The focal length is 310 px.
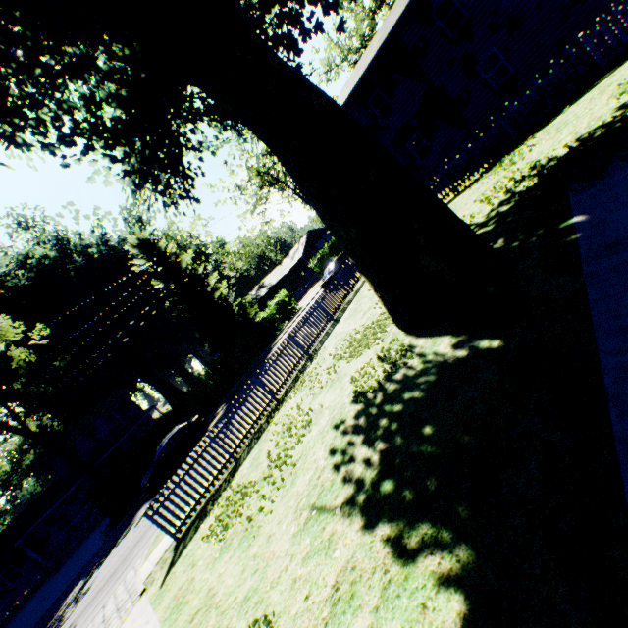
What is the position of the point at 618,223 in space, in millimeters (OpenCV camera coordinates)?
(4245, -1265, 4375)

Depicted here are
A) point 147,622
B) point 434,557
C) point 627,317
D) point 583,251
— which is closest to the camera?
point 434,557

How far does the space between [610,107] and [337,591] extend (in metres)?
11.7

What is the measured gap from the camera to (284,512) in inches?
219

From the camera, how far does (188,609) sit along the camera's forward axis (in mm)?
5617

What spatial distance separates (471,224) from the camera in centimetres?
958

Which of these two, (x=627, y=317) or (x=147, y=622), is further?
(x=147, y=622)

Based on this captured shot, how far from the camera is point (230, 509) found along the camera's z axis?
7594 millimetres

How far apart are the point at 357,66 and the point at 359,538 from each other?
90.9 feet

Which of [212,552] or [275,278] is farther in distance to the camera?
[275,278]

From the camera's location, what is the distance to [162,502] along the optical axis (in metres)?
8.84

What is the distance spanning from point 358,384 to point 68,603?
1783cm

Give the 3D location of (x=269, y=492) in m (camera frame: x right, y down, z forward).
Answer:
(-0.94, 3.77, 6.64)

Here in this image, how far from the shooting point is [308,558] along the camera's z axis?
420cm

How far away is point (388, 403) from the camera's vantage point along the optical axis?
5.57 metres

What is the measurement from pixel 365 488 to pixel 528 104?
581 inches

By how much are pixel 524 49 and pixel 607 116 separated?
38.2 feet

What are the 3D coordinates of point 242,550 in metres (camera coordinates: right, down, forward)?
(-1.29, 4.29, 5.68)

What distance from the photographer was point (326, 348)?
12.1 metres

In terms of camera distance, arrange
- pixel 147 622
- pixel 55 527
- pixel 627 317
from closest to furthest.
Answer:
pixel 627 317 < pixel 147 622 < pixel 55 527

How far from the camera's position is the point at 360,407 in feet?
20.6

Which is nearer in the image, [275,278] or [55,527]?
[55,527]

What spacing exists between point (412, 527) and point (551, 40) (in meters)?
21.4
